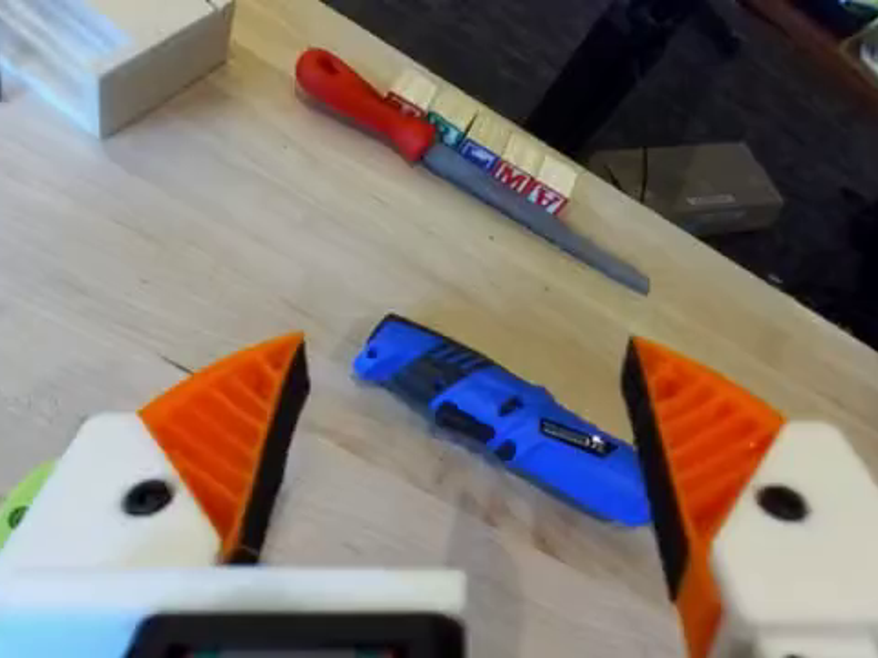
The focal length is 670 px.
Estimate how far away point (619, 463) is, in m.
0.382
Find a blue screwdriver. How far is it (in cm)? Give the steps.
Position in the image: (507, 424)
Opposite edges: (492, 458), (533, 384)
Apparent size = √((533 − 492)² + (458 − 384)²) = 85 px
Physical size ≈ 4.9 cm
Distance = focal length × physical size ÷ apparent size = 670 × 4.9 ÷ 85 = 38.6 cm
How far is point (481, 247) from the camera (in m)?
0.474
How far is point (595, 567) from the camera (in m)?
0.399
